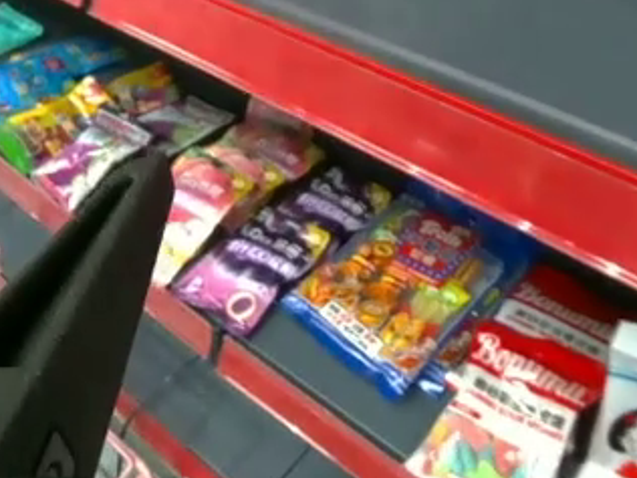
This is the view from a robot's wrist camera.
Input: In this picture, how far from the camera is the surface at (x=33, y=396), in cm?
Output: 8.1
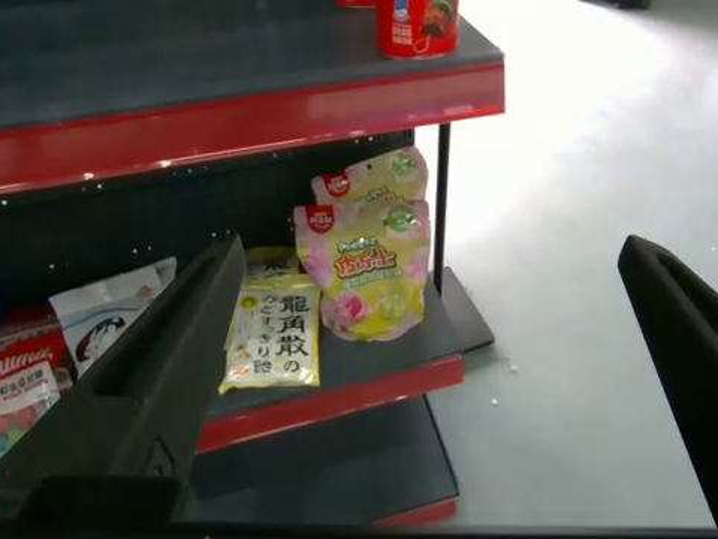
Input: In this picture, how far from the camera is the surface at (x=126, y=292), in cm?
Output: 73.9
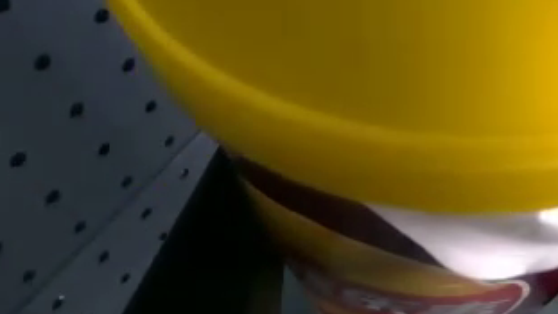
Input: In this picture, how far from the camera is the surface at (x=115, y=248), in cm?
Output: 27.4
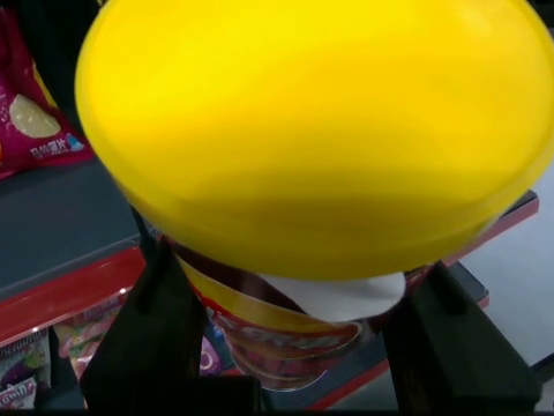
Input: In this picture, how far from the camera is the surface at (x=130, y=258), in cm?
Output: 32.9
